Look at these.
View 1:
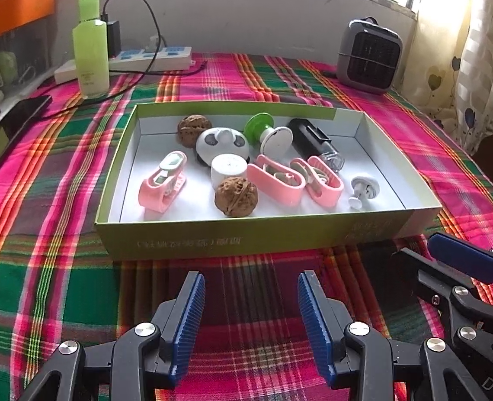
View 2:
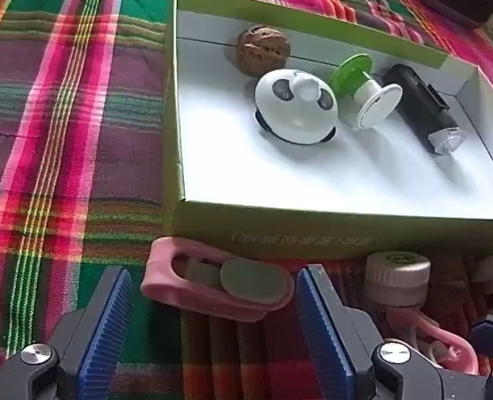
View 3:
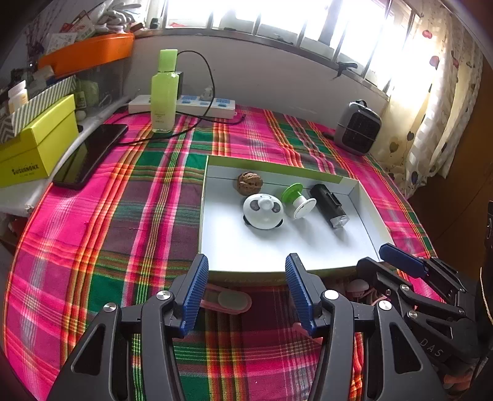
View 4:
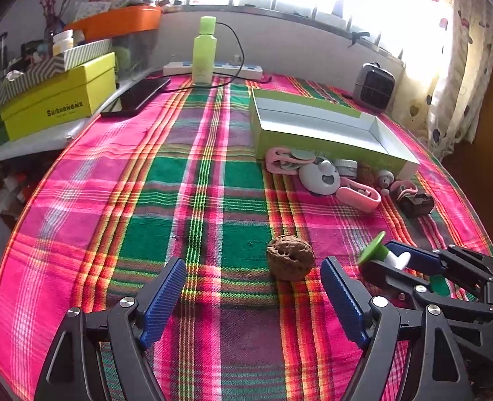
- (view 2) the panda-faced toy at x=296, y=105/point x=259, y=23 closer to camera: the panda-faced toy at x=296, y=105
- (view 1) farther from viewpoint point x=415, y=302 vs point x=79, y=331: point x=415, y=302
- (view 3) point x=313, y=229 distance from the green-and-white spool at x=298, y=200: 4.3 centimeters
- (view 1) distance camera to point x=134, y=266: 14.9 centimeters
